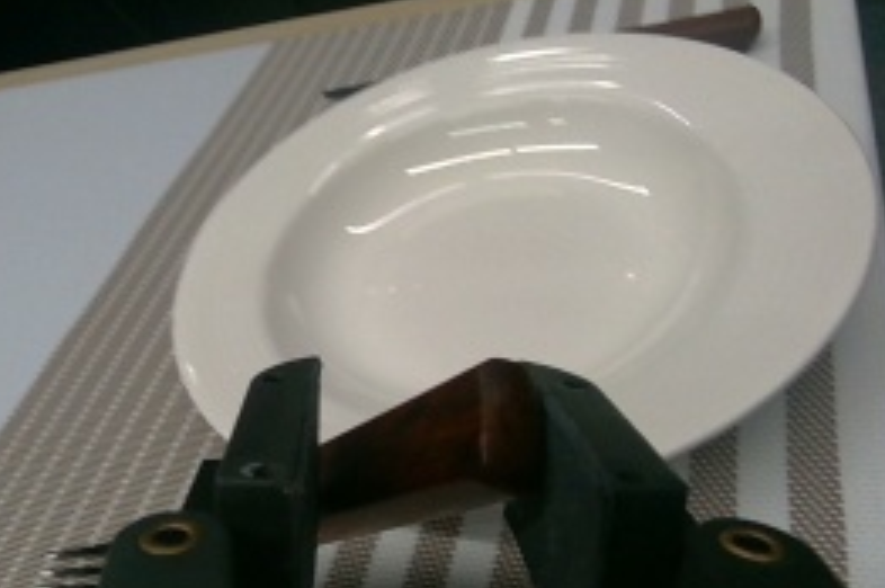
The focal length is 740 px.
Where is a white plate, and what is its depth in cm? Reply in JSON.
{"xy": [579, 204], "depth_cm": 26.7}
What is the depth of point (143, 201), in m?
0.384
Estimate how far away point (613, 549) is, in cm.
7.1
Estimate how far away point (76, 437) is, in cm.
28.2
